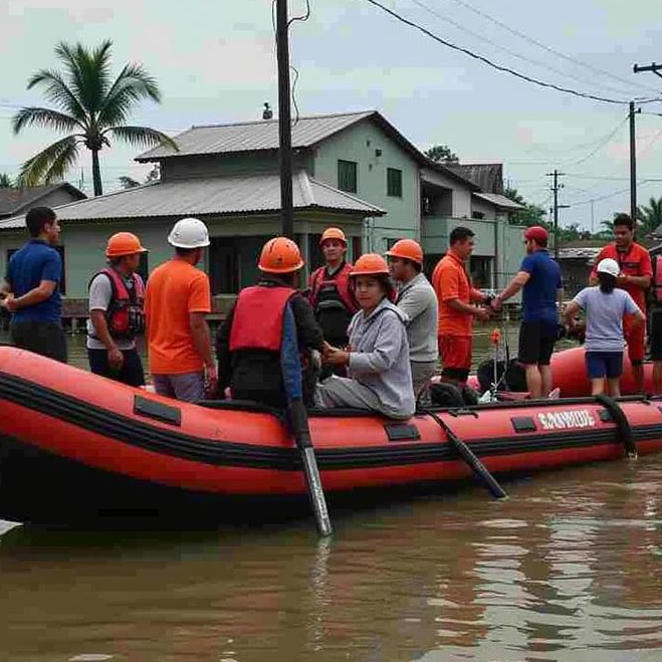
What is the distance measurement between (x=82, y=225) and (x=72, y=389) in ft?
104

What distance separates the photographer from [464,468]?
28.1ft

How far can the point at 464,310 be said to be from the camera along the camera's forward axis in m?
9.56

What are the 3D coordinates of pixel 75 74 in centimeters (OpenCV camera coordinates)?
(-781, -783, 3816)

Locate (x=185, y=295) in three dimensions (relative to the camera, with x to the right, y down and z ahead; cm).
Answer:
(-87, -21, 746)

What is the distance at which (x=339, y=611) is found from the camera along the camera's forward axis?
5.51 metres

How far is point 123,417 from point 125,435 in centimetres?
10

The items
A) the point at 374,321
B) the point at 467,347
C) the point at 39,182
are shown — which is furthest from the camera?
the point at 39,182

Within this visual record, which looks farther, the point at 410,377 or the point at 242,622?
the point at 410,377

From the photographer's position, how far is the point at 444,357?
32.6ft

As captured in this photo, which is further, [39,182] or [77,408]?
[39,182]

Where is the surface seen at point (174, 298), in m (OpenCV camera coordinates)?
(-0.94, -0.19, 7.48)

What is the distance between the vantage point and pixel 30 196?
4859 centimetres

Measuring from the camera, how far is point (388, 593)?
5.85m

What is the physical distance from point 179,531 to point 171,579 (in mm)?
1160

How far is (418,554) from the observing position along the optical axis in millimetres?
6717

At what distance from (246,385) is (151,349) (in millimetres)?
670

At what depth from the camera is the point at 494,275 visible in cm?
4487

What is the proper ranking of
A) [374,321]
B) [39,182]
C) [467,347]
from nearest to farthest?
[374,321], [467,347], [39,182]

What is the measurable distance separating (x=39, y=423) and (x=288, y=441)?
1.57 metres

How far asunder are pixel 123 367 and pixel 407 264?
1997 millimetres

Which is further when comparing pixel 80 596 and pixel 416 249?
pixel 416 249

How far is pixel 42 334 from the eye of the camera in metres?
7.82
